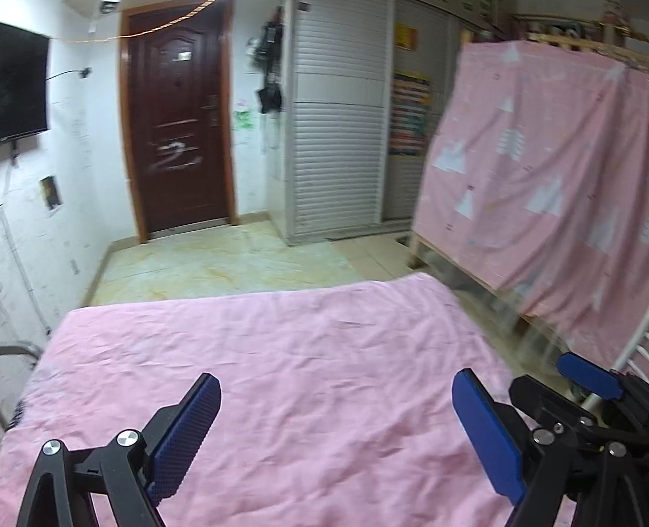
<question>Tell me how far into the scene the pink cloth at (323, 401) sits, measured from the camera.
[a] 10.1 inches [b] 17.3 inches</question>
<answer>a</answer>
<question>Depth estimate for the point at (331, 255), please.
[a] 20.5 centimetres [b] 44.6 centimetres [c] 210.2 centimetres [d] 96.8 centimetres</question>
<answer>c</answer>
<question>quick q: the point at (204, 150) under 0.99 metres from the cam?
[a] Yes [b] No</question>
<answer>b</answer>
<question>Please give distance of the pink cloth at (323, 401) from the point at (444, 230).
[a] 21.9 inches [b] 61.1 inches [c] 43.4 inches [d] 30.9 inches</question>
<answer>b</answer>
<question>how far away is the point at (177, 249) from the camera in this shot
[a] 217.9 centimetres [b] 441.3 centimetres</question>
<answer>a</answer>
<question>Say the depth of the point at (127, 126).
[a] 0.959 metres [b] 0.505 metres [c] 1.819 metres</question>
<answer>c</answer>
